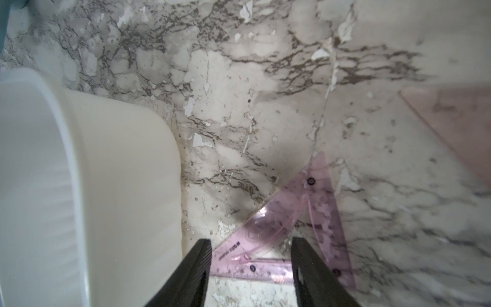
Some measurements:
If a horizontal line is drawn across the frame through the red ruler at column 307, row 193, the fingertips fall below it.
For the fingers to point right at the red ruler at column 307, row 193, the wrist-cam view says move up.
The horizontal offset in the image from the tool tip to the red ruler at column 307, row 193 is 3 cm right.
